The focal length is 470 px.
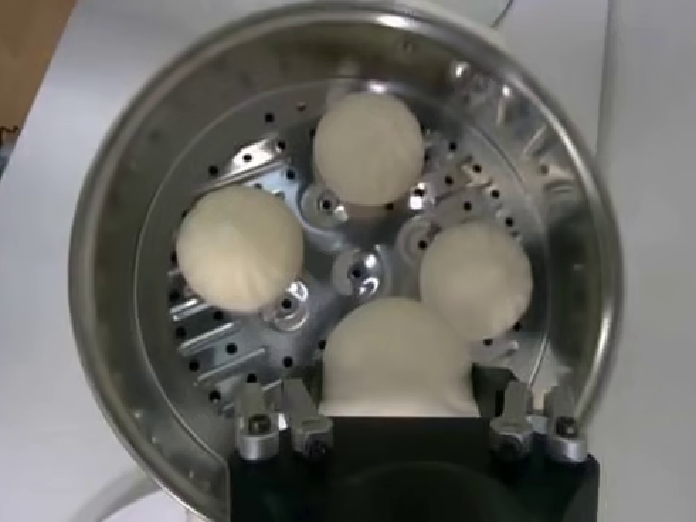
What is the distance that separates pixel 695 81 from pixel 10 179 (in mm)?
766

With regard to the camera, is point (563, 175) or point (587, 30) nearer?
point (563, 175)

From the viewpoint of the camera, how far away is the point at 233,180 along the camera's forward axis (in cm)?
32.3

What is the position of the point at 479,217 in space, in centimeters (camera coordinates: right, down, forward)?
(9.4, -3.1, 33.1)

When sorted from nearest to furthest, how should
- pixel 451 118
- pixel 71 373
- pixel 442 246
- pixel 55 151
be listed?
pixel 442 246 → pixel 451 118 → pixel 71 373 → pixel 55 151

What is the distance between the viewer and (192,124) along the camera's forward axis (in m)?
0.304

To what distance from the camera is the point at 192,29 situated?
20.22 inches

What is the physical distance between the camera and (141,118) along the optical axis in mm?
253

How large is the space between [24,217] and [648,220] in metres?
0.639

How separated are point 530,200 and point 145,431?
281mm

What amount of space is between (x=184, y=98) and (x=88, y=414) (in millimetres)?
301

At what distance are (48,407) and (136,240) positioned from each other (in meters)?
0.223

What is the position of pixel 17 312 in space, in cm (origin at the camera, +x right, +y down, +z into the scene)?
(-29.4, 4.6, 43.3)

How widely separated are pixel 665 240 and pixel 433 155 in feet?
1.114

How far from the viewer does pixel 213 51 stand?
262mm

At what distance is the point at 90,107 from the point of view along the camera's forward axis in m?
0.484

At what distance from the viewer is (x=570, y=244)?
29.4 centimetres

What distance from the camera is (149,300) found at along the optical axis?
0.979ft

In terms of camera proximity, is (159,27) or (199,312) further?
(159,27)

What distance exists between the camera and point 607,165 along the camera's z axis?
51.9 cm

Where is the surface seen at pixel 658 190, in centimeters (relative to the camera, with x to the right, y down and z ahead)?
(35.5, -8.0, 51.5)

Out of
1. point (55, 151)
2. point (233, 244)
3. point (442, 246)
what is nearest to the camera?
point (233, 244)
